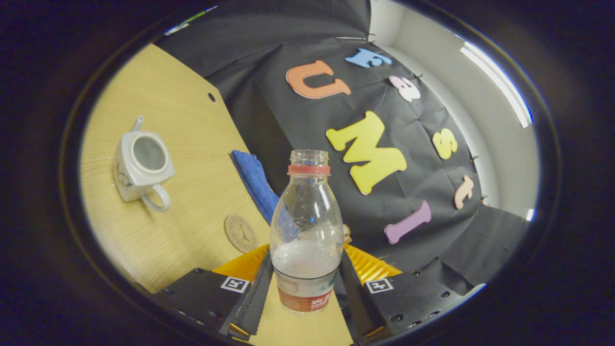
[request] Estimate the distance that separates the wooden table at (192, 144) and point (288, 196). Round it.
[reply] 0.36 meters.
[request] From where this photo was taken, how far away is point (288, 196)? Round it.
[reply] 0.11 meters.
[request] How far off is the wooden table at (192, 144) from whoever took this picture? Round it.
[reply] 0.31 meters.
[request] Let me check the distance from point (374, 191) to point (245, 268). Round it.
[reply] 0.68 meters.
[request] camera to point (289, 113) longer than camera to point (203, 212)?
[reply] Yes.
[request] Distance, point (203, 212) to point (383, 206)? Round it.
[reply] 0.69 meters.
